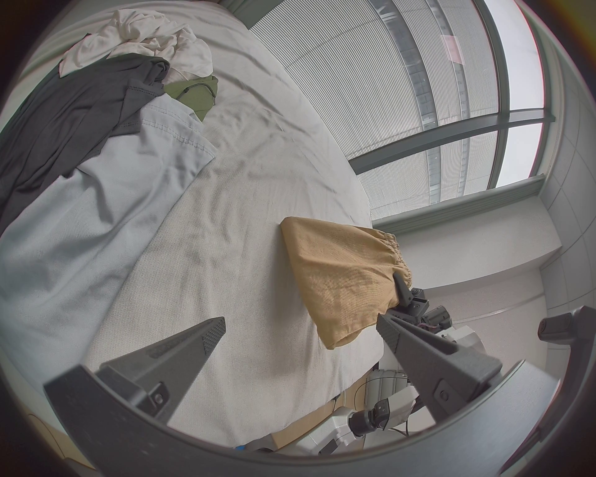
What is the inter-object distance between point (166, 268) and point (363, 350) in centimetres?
76.8

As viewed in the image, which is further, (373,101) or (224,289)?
(373,101)

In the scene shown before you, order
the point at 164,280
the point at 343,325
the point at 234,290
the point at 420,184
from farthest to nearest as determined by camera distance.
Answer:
1. the point at 420,184
2. the point at 234,290
3. the point at 343,325
4. the point at 164,280

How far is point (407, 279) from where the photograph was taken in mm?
279

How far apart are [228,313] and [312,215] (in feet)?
1.14

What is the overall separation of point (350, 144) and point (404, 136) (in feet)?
1.59

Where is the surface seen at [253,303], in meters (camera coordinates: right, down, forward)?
(-0.074, 0.106, 0.249)

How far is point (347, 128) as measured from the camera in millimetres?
1110

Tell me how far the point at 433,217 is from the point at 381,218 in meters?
0.64

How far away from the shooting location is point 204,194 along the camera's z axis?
0.22 m

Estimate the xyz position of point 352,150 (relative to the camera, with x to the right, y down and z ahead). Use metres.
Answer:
(0.483, -0.794, 1.283)

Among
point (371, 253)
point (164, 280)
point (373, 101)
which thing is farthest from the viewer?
point (373, 101)

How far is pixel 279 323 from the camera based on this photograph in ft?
0.92

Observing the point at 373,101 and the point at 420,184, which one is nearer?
the point at 373,101

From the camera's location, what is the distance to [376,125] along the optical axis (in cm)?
104.7

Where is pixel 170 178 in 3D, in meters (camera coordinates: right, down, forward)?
(-0.166, -0.079, 0.167)

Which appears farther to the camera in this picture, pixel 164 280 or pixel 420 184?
pixel 420 184

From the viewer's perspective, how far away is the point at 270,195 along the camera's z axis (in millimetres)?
342

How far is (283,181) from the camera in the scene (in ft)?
1.28

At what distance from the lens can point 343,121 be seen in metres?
1.06

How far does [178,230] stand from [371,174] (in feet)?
5.17

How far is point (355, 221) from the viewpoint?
867 mm
